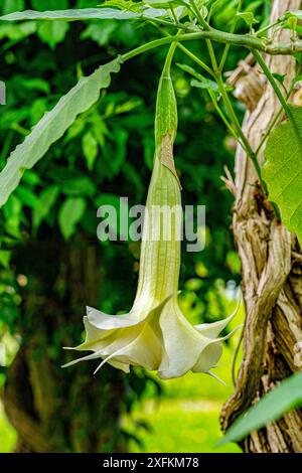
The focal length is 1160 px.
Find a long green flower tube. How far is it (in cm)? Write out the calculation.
Location: (156, 280)
Opposite edges: (159, 376), (174, 44)
Size in pixels = sqrt((174 - 159)^2 + (376 - 44)^2) = 332 px
Physical size: about 29.0 cm
Distance from the camera = focal length * physical size / size in pixels = 1160 * 29.0 / 332 = 101.3 cm
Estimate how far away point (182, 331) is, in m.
1.013
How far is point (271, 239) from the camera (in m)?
1.308
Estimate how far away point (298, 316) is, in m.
1.277
